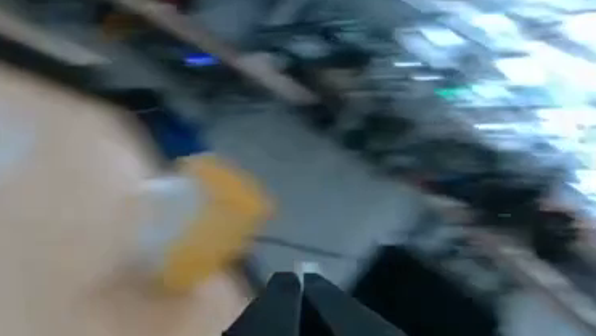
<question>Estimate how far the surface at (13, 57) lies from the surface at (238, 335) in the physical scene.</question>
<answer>71 centimetres</answer>
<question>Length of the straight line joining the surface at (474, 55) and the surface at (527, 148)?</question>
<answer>73 centimetres</answer>
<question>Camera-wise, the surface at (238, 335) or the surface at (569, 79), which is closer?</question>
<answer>The surface at (238, 335)</answer>
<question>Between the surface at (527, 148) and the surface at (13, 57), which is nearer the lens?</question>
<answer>The surface at (13, 57)</answer>
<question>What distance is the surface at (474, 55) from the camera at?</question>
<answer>382 centimetres</answer>
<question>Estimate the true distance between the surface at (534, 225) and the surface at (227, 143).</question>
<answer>203 centimetres</answer>
